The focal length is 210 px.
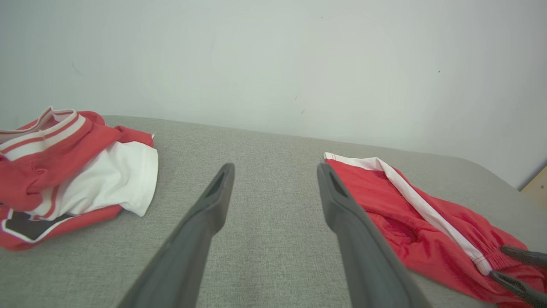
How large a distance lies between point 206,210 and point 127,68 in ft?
1.820

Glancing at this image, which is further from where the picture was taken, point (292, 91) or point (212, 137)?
point (292, 91)

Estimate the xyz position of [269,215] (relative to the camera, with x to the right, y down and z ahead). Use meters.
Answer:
(-0.002, 0.076, 0.238)

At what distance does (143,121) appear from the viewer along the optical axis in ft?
1.269

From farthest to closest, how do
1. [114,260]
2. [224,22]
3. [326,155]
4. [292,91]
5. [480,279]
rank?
[292,91]
[224,22]
[326,155]
[480,279]
[114,260]

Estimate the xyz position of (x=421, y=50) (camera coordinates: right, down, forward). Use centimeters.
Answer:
(40.6, -26.4, 55.1)

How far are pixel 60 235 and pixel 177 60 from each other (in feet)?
1.387

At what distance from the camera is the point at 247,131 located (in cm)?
41.7

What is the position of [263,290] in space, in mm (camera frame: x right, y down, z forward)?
(-6, 121, 177)

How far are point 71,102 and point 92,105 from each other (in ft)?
0.157

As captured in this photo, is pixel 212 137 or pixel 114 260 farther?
pixel 212 137

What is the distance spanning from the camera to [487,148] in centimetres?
77.6

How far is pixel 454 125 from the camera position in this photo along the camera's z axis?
0.698 meters

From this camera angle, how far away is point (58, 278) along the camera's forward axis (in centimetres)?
15.4

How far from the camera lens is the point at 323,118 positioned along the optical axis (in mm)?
620

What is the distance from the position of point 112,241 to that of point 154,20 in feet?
1.494

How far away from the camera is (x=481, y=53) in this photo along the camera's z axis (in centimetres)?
57.4

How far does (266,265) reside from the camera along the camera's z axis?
0.193 meters

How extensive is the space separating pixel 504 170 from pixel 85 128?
4.543 feet

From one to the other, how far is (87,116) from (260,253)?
298 mm

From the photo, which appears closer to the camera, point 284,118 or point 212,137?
point 212,137

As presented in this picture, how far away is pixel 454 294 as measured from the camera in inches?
8.15

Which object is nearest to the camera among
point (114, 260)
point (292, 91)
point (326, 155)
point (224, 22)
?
point (114, 260)
